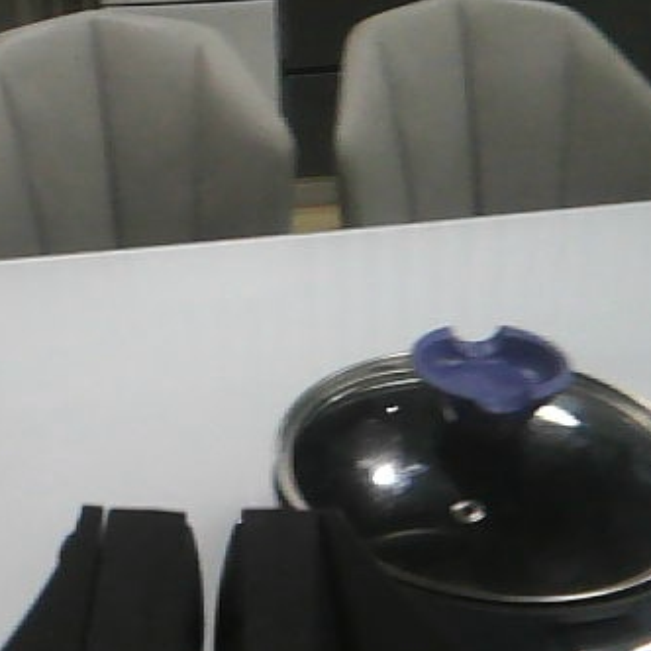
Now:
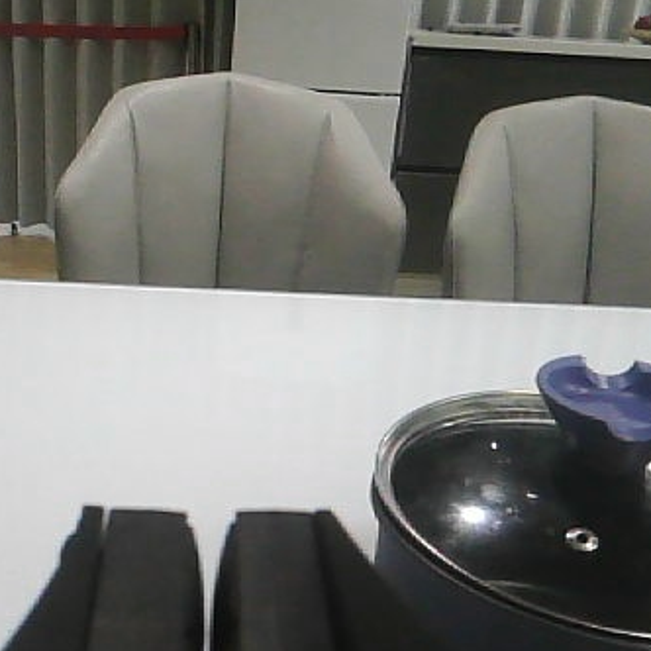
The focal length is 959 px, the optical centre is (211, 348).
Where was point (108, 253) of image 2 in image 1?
[2, 213]
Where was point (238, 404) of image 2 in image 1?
[147, 377]
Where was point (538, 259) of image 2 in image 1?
[426, 169]
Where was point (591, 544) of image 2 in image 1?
[476, 514]
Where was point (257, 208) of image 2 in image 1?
[145, 149]
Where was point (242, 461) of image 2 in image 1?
[157, 439]
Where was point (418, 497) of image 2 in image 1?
[316, 482]
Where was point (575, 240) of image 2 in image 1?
[458, 142]
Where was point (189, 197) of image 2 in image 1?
[74, 146]
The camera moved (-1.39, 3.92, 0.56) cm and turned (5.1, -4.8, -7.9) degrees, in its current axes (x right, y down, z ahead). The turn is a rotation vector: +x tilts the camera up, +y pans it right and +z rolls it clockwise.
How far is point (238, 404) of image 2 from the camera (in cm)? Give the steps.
Same point in image 1: (147, 377)
Lens distortion: small
With the camera's turn undone = (147, 377) rotated by (-5.1, 4.8, 7.9) degrees = (218, 459)
Parallax in y = 459 − 404 = 55 px
Pixels from centre = 459 − 348 = 111 px
Depth = (focal length × move down − pixels from centre × move ahead) / parallax = (959 × 3.92 − 111 × 0.56) / 55 = (3759.28 − 62.16) / 55 = 3697.12 / 55 = 67.2 cm
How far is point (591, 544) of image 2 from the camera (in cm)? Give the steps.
Same point in image 1: (476, 514)
Lens distortion: small
With the camera's turn undone = (476, 514) rotated by (-5.1, 4.8, 7.9) degrees = (538, 652)
Parallax in y = 652 − 544 = 108 px
Pixels from centre = 652 − 348 = 304 px
Depth = (focal length × move down − pixels from centre × move ahead) / parallax = (959 × 3.92 − 304 × 0.56) / 108 = (3759.28 − 170.24) / 108 = 3589.04 / 108 = 33.2 cm
